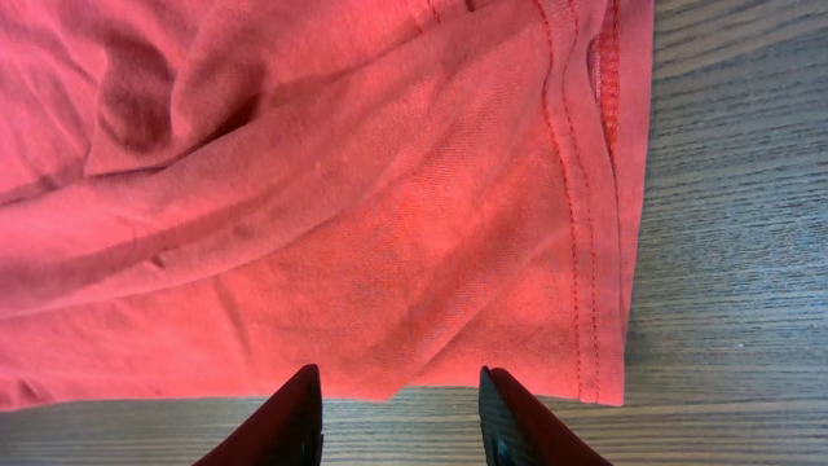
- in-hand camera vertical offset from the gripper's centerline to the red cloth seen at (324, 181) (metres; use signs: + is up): 0.026
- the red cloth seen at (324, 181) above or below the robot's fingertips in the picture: above
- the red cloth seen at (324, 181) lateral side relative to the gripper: left
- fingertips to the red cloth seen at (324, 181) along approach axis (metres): 0.068
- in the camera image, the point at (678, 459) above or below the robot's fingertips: below
